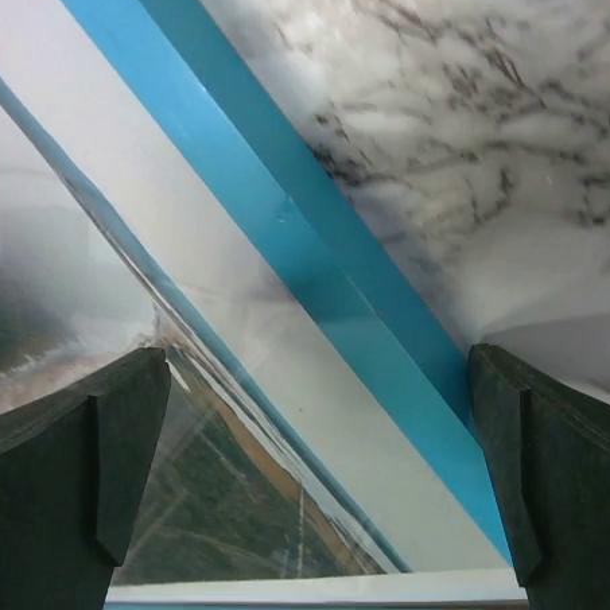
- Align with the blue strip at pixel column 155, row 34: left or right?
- left
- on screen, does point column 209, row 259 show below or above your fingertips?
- above
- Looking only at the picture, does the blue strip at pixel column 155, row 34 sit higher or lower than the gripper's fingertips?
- higher
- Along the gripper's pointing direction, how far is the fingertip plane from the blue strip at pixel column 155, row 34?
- 43 millimetres
